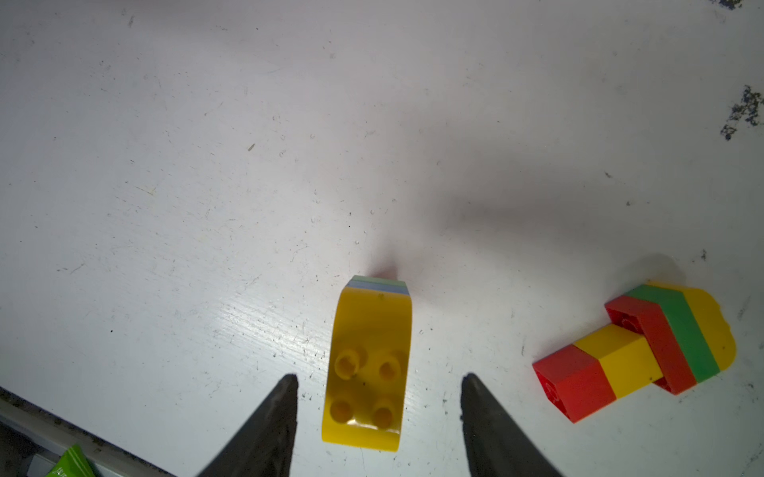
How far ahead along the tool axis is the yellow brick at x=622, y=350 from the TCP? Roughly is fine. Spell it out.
Three inches.
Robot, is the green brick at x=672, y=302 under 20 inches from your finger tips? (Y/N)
Y.
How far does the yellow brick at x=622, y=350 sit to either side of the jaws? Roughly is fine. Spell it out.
Right by seven inches.
